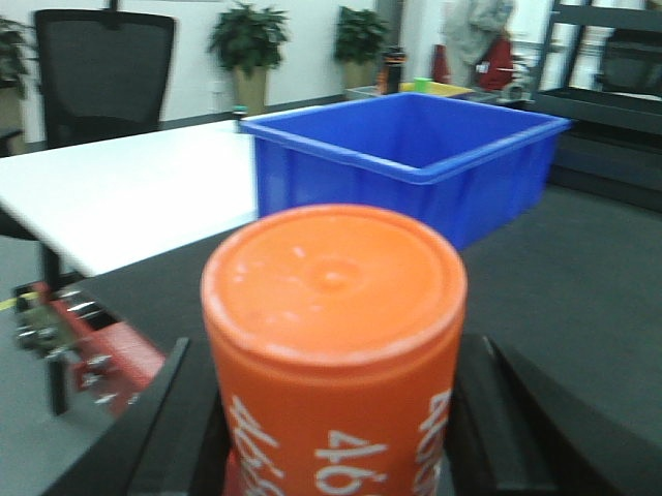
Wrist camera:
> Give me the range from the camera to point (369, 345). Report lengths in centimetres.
7.8 cm
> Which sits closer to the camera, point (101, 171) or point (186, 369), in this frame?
point (186, 369)
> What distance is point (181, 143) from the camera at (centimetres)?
152.0 cm
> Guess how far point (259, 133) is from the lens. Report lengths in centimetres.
75.7 cm
